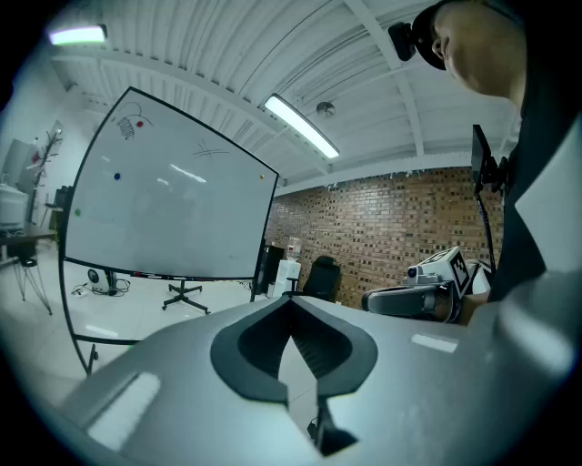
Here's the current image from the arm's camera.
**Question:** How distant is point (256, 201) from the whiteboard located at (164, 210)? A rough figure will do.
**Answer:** 60 centimetres

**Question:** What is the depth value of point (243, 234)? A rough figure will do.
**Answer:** 93 centimetres

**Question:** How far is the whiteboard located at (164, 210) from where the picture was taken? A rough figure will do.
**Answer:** 54 centimetres

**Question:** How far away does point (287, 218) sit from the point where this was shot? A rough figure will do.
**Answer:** 329 centimetres

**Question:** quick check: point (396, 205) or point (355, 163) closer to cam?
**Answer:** point (396, 205)

